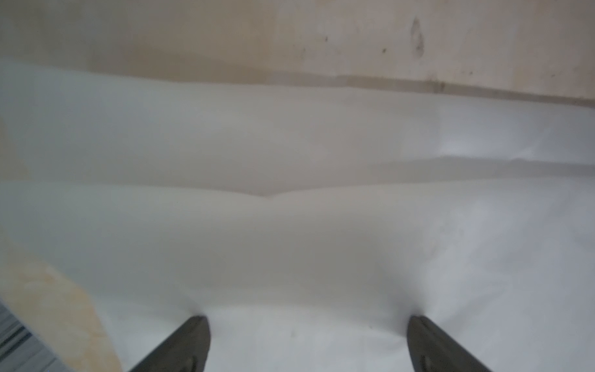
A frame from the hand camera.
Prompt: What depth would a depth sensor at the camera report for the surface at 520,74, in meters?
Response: 0.076 metres

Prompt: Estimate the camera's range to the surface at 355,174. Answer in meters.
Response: 0.081 metres

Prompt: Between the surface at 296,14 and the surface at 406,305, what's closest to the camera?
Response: the surface at 296,14

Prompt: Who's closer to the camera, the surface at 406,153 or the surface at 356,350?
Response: the surface at 406,153

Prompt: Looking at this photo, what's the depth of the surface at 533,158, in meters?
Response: 0.080 metres

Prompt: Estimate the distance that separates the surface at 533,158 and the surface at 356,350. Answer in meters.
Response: 0.107 metres

